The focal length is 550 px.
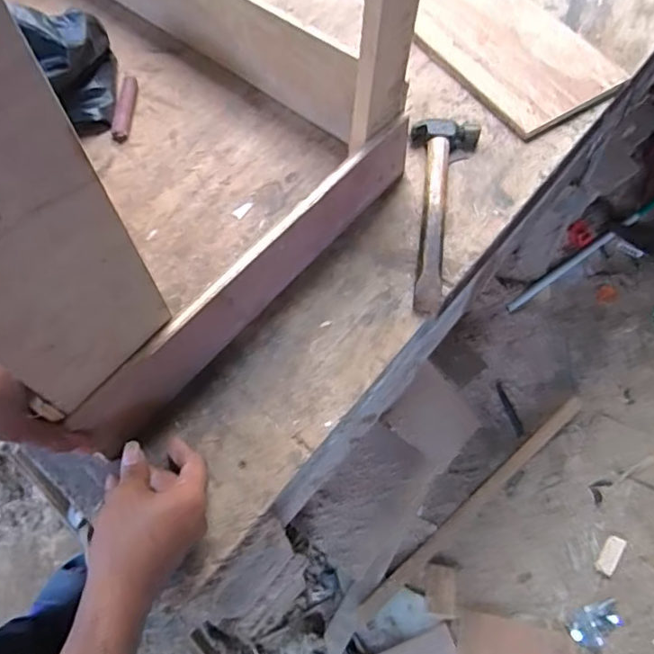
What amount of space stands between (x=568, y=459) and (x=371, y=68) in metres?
1.085

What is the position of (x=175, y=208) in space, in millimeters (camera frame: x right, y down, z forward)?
(-177, -139, 641)

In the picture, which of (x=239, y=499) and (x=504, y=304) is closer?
(x=239, y=499)

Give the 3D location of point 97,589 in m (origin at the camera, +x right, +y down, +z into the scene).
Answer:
(-0.154, 0.177, 0.371)

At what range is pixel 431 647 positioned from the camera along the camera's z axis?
1094 millimetres

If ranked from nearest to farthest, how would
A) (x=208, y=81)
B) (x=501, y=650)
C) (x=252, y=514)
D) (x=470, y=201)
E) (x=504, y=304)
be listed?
(x=252, y=514)
(x=470, y=201)
(x=208, y=81)
(x=501, y=650)
(x=504, y=304)

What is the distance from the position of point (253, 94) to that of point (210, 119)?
0.068 metres

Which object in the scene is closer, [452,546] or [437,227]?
[437,227]

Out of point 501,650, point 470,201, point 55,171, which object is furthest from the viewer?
point 501,650

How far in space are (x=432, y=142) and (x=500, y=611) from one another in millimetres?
946

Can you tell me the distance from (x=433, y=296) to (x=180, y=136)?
383 mm

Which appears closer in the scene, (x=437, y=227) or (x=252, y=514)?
(x=252, y=514)

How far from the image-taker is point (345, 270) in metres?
0.605

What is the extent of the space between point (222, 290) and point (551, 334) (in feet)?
3.693

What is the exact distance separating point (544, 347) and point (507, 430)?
9.50 inches

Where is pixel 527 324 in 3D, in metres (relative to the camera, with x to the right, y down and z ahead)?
(0.504, -0.007, 1.404)

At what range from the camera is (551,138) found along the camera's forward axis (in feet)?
2.242

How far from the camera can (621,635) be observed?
1.120 m

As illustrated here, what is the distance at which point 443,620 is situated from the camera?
3.652ft

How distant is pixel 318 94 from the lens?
2.158 feet

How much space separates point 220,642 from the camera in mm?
1108

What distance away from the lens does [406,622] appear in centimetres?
111.9

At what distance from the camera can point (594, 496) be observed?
4.106 ft
